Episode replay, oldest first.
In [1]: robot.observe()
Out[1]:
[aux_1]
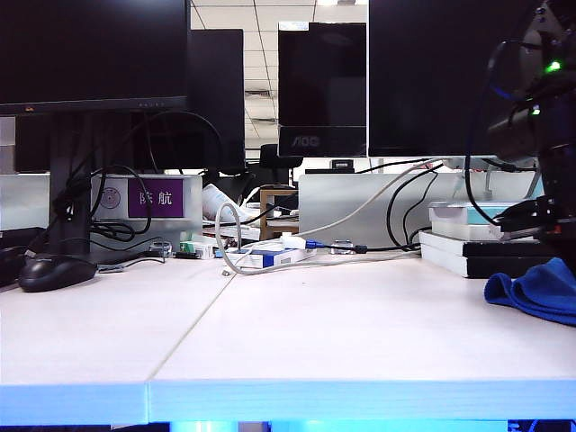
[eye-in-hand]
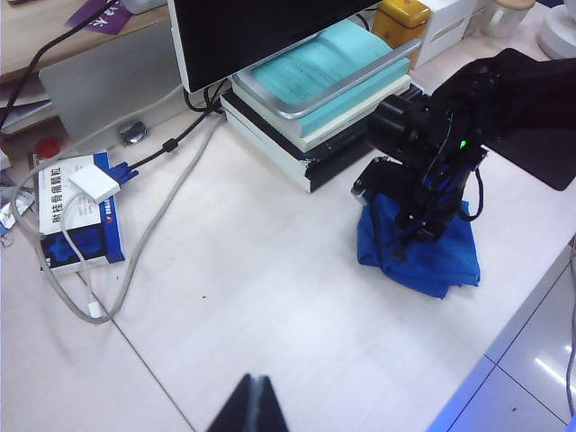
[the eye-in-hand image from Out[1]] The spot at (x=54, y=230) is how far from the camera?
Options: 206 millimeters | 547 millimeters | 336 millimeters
547 millimeters
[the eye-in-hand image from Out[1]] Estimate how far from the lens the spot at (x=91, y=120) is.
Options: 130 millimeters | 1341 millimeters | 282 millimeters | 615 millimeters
615 millimeters
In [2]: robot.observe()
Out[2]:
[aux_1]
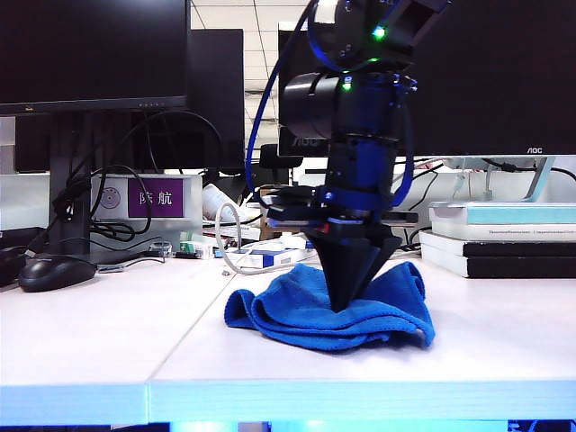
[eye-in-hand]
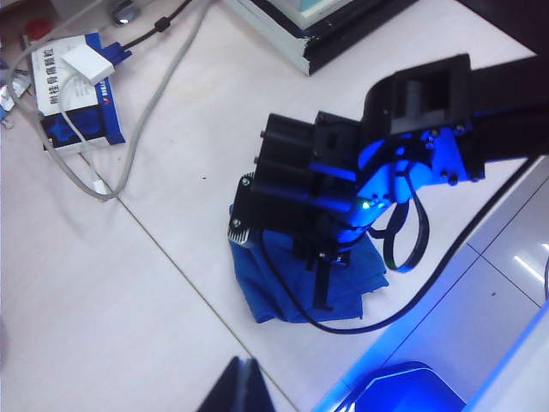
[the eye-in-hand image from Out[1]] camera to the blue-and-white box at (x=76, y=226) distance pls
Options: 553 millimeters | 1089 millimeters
553 millimeters
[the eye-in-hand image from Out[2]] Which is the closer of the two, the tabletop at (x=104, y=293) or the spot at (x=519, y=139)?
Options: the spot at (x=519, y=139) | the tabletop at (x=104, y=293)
the spot at (x=519, y=139)
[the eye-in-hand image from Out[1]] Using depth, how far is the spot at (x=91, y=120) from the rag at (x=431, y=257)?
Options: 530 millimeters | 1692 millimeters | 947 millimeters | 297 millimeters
530 millimeters
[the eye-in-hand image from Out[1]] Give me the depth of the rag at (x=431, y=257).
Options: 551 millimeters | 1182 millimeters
551 millimeters
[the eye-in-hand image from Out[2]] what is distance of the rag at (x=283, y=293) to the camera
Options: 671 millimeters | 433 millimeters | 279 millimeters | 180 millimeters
433 millimeters
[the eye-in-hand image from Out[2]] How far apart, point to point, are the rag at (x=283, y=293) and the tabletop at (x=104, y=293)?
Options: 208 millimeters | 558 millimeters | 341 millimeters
208 millimeters
